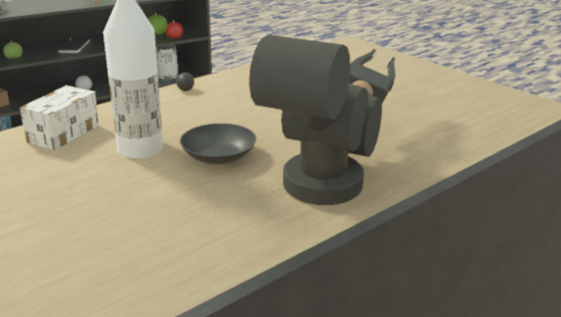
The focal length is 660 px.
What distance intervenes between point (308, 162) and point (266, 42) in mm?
252

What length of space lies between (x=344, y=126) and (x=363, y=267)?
0.264 m

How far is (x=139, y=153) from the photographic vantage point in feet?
4.066

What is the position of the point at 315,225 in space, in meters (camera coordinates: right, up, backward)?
(0.056, -0.105, -1.046)

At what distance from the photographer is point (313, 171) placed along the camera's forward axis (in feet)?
3.618

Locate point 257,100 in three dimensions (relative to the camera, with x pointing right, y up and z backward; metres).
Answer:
(-0.032, 0.083, -0.942)

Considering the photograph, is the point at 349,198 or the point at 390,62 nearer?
the point at 349,198

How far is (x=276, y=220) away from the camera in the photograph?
3.469 ft

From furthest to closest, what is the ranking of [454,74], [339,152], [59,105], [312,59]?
[454,74] > [59,105] > [339,152] > [312,59]

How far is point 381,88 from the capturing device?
1.253 m

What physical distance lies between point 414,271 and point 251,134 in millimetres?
456

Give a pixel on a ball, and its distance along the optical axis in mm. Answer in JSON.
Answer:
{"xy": [185, 81], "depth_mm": 1515}

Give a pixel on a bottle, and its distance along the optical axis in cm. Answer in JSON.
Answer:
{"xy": [133, 78], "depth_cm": 117.0}

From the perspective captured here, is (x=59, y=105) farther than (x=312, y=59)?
Yes

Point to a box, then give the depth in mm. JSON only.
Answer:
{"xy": [59, 117], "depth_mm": 1259}

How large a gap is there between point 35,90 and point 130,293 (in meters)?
1.751

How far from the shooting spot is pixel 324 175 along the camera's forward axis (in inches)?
43.34

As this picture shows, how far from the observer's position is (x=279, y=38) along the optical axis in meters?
0.935

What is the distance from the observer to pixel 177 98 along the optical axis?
4.930 ft

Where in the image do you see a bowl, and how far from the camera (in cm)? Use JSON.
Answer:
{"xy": [218, 142], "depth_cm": 128.9}

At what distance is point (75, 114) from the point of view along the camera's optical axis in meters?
1.298
